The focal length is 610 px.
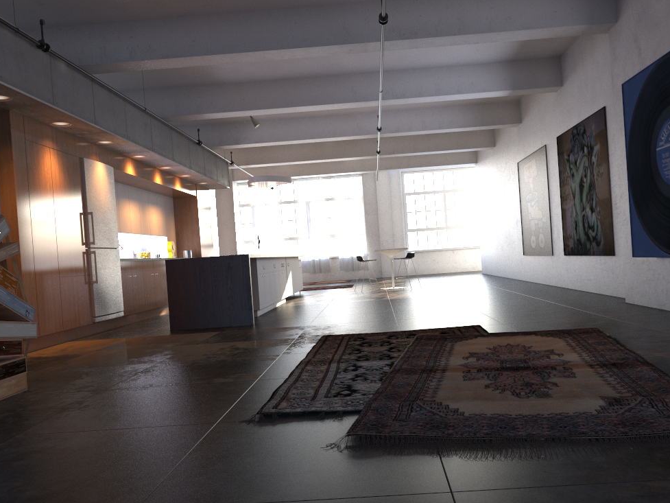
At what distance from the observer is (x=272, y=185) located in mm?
14637

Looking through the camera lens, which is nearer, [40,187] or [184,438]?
[184,438]

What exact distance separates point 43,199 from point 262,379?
181 inches

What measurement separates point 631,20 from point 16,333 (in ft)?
23.3

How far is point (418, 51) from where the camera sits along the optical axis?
31.4 feet

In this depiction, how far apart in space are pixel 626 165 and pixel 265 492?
265 inches

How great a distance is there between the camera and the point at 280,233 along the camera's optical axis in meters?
22.2

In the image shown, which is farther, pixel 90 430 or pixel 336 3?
pixel 336 3

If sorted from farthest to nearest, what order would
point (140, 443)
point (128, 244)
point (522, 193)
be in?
1. point (522, 193)
2. point (128, 244)
3. point (140, 443)

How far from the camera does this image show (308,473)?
235cm

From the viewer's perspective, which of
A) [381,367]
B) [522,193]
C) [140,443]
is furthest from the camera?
[522,193]

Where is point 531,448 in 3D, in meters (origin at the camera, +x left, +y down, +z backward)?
(-0.80, 0.80, -2.42)

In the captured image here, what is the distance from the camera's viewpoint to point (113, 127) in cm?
844

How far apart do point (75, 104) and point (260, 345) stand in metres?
3.79

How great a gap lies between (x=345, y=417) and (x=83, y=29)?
677cm

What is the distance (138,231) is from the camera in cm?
1175

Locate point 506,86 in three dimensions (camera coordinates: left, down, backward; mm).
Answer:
(-2924, -2808, -10318)

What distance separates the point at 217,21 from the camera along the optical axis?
772 centimetres

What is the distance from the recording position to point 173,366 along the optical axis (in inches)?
206

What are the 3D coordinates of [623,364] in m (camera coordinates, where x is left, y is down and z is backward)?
(-1.80, 0.71, -3.72)

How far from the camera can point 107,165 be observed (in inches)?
361

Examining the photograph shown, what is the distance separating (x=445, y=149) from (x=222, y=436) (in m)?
14.1

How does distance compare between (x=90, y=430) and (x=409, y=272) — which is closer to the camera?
(x=90, y=430)
